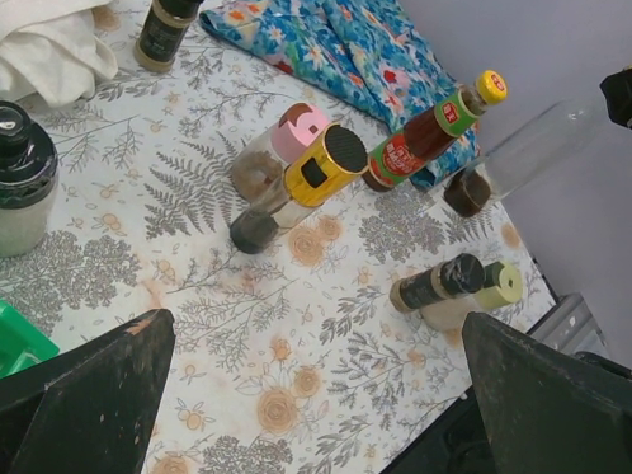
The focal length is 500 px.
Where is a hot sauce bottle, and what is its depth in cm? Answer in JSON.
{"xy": [429, 134], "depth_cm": 52.3}
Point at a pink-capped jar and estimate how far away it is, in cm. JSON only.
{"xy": [263, 159], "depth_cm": 46.2}
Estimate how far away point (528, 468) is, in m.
0.10
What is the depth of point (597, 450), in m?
0.08
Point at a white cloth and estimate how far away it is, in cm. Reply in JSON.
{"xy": [9, 13], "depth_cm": 36.8}
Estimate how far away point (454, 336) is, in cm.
60.7
